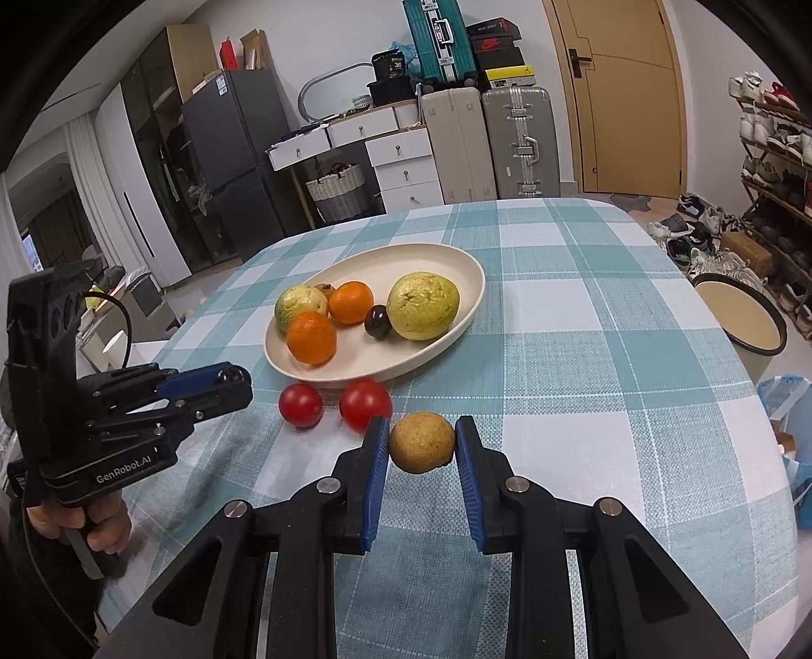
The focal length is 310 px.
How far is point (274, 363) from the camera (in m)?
0.220
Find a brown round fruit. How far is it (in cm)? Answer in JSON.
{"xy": [421, 440], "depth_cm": 10.9}
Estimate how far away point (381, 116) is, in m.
1.390
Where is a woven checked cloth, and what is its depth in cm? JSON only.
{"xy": [590, 367], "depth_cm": 18.1}
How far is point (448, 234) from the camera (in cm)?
39.3
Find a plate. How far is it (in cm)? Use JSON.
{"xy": [359, 355], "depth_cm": 23.8}
